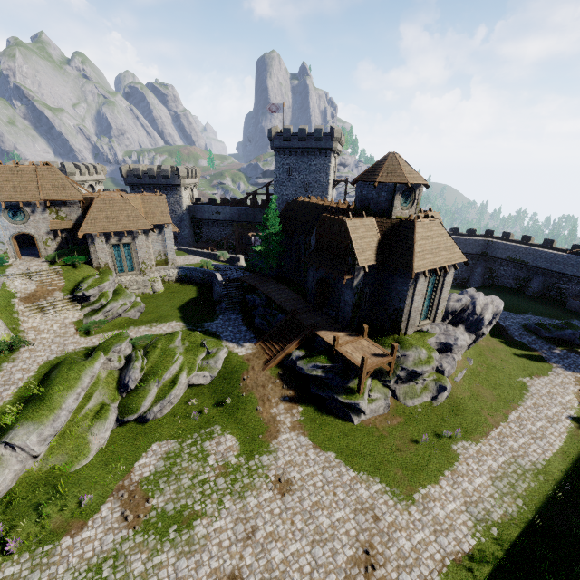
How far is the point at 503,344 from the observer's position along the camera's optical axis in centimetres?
3064

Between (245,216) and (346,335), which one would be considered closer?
(346,335)

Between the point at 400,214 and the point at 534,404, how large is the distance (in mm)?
18467

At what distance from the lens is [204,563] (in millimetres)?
13148

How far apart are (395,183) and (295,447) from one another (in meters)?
20.7

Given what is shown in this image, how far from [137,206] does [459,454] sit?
39188 mm

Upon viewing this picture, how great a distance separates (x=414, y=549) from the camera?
45.4 ft

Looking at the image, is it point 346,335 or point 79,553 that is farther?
point 346,335

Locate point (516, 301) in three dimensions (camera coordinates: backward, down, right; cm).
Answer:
(-4191, 164, 3267)

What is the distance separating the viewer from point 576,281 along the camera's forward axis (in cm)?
4081

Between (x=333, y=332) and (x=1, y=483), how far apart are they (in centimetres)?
2152

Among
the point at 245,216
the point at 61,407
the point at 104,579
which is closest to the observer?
the point at 104,579

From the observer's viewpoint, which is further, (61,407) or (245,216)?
(245,216)

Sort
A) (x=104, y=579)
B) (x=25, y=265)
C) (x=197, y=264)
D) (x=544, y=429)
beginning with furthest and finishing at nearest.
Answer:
(x=197, y=264) → (x=25, y=265) → (x=544, y=429) → (x=104, y=579)

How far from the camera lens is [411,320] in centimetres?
2370

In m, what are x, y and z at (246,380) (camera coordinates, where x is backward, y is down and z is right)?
(-22.70, 7.06, -3.37)

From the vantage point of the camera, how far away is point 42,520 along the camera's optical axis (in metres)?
14.1

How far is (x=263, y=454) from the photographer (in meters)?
18.2

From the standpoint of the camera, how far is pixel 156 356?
22969 millimetres

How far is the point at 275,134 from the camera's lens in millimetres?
47406

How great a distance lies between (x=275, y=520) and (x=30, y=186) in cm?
3673

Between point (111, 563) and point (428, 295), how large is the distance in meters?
25.7

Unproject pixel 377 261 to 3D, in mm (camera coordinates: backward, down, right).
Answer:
(-23125, -2276, 6974)
